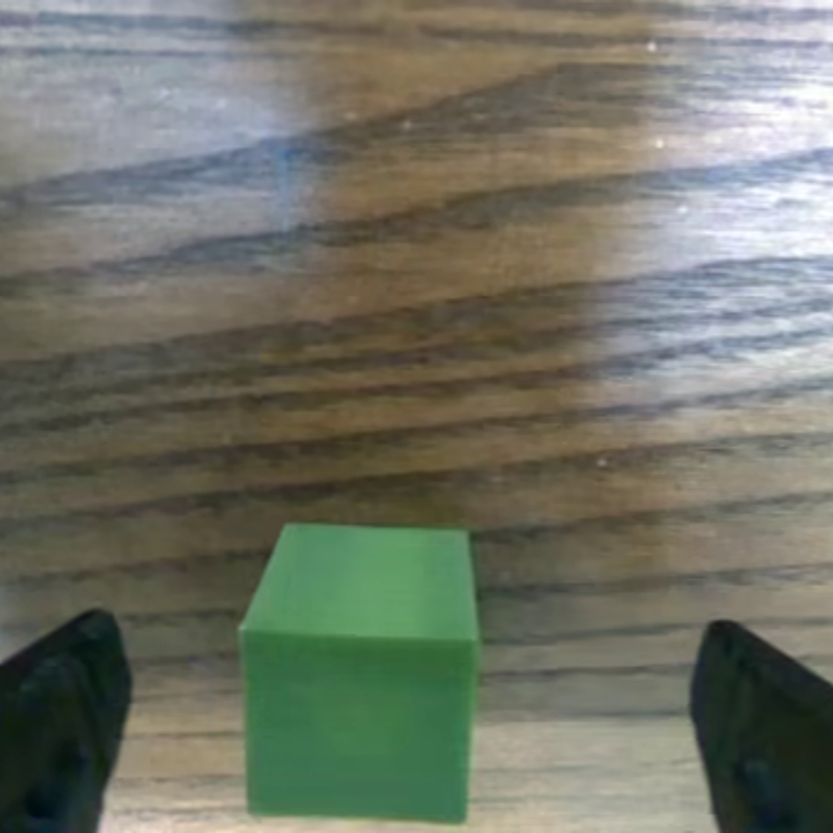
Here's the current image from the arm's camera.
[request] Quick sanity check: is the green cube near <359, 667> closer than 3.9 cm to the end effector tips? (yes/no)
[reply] yes
